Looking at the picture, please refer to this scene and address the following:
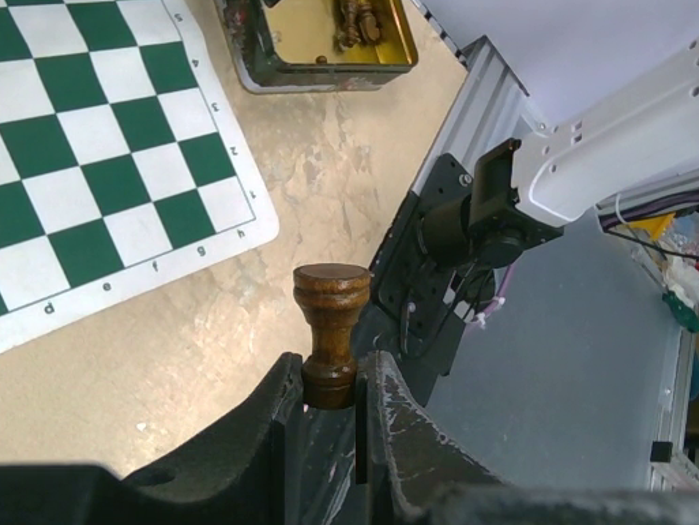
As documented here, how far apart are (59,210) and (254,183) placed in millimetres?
148

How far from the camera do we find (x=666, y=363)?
2.784 ft

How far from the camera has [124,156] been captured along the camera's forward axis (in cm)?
41.6

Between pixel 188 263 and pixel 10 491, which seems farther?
pixel 188 263

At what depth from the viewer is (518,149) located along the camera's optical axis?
0.464 metres

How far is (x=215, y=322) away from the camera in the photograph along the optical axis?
43.4cm

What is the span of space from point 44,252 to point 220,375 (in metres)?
0.142

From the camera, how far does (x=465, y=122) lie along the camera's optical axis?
666mm

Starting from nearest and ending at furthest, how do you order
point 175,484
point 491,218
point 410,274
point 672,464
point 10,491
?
point 10,491, point 175,484, point 491,218, point 410,274, point 672,464

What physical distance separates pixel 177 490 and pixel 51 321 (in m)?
0.341

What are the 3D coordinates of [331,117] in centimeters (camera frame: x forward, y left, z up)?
(54.5, 1.6, 13.4)

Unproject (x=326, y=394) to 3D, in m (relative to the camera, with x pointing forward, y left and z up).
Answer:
(0.132, 0.005, -0.030)

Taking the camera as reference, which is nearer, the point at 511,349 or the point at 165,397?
the point at 165,397

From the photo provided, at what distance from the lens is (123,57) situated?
16.85 inches

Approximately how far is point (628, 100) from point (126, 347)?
36.4 cm

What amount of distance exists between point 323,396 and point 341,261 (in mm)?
389

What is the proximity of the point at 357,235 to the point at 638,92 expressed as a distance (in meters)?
0.261

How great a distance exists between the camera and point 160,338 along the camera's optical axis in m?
0.406

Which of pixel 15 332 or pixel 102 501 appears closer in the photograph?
pixel 102 501

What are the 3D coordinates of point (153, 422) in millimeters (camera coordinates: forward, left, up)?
(392, 130, -106)

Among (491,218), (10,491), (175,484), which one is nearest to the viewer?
(10,491)

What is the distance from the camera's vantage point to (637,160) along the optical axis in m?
0.371

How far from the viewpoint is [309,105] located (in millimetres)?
532
